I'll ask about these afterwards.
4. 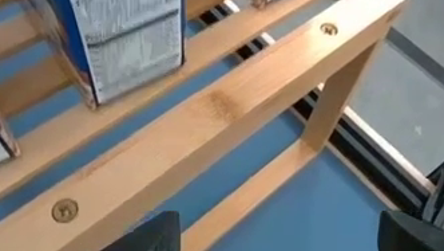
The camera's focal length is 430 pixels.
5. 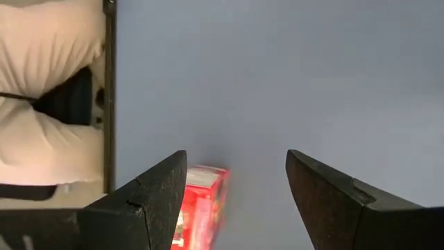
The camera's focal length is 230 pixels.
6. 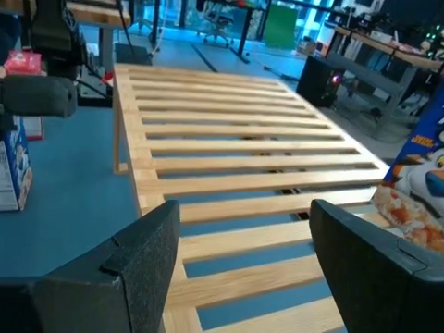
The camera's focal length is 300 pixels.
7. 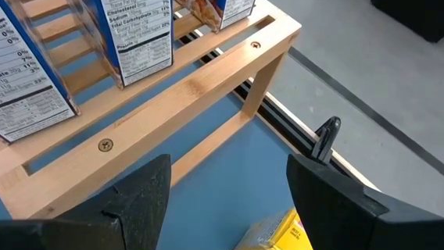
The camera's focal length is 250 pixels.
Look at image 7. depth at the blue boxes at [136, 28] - 13.4 centimetres.
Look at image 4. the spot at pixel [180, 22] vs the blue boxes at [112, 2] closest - The blue boxes at [112, 2].
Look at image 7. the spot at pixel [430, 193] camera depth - 129.6 centimetres.
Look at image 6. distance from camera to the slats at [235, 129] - 30.2 centimetres.
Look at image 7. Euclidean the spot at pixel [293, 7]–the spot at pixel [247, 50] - 195.1 centimetres.
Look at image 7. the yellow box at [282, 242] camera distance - 18.4 centimetres.
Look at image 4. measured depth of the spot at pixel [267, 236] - 32.4 centimetres.
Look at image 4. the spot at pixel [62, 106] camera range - 36.9 centimetres.
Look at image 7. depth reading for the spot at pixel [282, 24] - 23.0 centimetres.
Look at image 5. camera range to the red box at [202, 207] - 18.3 centimetres.
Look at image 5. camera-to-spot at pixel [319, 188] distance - 7.7 centimetres.
